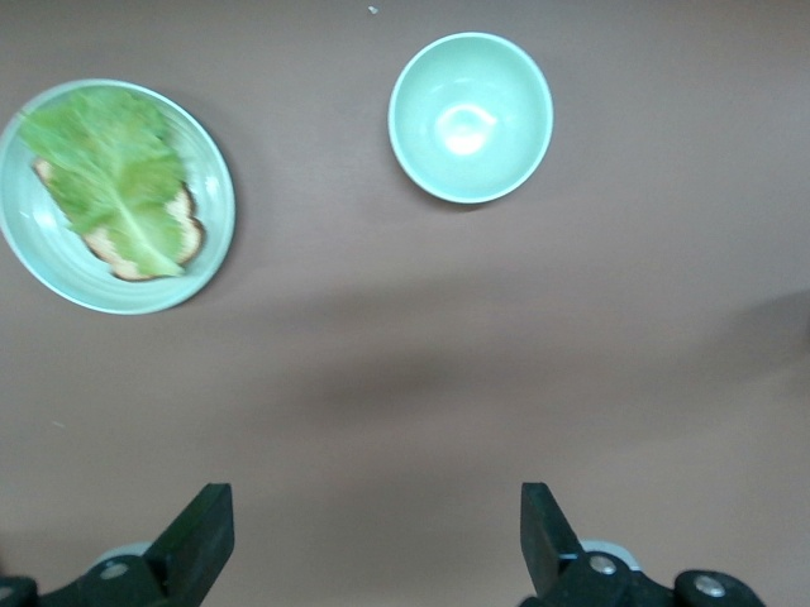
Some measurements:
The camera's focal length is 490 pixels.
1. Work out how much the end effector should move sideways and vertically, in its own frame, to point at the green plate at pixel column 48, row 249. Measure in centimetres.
31.4 cm left; 9.1 cm up
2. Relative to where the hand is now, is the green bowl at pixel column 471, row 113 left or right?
right
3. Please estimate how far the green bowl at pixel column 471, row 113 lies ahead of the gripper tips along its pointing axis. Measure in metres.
0.295 m
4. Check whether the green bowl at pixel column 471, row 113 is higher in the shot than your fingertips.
yes
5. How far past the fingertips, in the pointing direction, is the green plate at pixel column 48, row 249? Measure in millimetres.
281 mm
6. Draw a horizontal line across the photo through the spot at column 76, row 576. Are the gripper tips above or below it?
above
